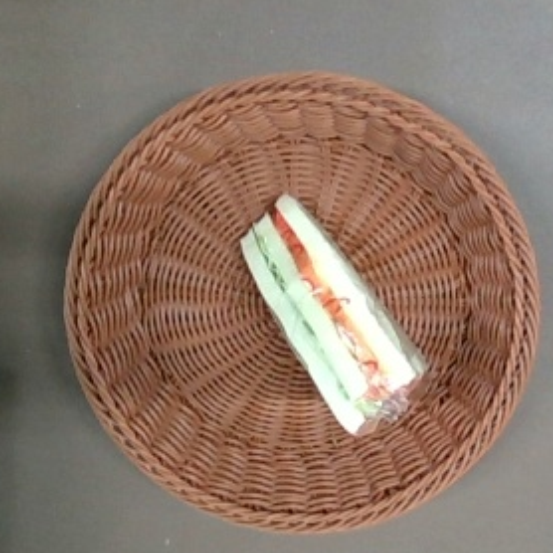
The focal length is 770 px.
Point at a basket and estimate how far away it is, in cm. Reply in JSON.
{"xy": [187, 368], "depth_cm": 53.3}
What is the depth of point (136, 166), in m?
0.460
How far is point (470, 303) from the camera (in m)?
0.520
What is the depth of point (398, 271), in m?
0.517
